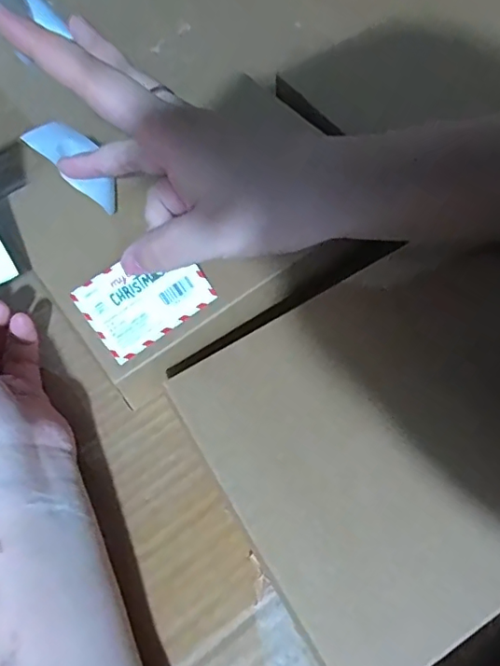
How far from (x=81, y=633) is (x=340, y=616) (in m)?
0.102

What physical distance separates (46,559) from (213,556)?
8.3cm

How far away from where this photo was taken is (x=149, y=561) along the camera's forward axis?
0.265 metres

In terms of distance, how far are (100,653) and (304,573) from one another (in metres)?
0.086

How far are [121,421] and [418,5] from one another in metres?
0.466

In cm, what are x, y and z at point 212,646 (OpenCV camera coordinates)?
(-1.7, 14.5, 24.3)

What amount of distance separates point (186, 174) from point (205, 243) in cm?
3.1

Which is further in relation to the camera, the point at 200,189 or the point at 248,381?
the point at 248,381

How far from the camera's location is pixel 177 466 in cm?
28.8

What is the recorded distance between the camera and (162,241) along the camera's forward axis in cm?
24.8

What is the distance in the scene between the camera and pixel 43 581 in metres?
0.209

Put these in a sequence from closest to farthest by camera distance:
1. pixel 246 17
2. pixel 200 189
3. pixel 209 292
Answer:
1. pixel 200 189
2. pixel 209 292
3. pixel 246 17

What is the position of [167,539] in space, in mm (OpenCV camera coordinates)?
(-42, 105, 269)

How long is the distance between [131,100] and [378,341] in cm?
16.1

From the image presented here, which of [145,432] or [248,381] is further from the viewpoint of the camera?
[145,432]

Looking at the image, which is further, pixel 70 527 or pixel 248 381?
pixel 248 381

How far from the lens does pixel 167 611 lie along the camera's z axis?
25.2 cm

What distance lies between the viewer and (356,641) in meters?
0.205

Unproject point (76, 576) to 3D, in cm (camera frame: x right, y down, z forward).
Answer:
(-7.2, 10.1, 21.8)

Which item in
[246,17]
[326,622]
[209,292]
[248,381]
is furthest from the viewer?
[246,17]

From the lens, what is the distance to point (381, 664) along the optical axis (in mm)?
201

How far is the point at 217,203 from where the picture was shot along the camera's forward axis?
23.3 centimetres

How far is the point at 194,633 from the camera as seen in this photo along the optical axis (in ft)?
0.808
